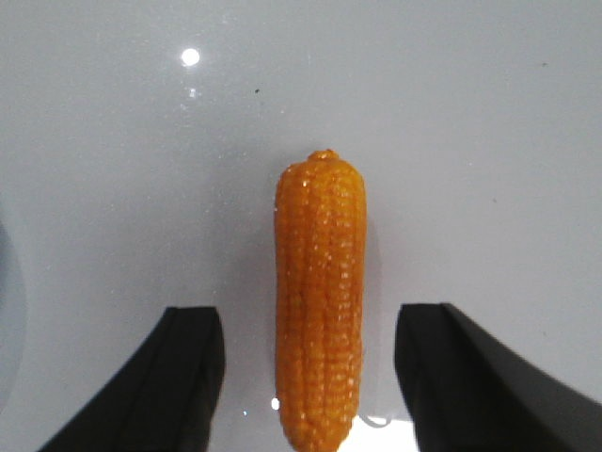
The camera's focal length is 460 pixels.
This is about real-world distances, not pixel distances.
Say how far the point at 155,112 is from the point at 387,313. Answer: 16.8cm
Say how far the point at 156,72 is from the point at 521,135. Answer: 20.8cm
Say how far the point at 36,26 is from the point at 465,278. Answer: 28.1cm
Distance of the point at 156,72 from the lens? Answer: 26.6cm
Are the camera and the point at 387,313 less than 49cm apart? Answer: yes
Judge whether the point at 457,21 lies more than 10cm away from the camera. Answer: yes
